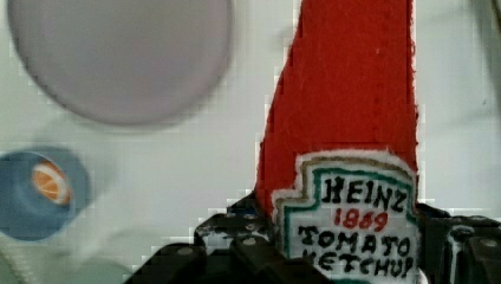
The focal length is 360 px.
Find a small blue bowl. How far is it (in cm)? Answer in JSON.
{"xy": [33, 218], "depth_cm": 39.9}
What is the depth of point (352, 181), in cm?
12.1
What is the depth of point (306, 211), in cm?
12.1
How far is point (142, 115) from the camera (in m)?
0.403
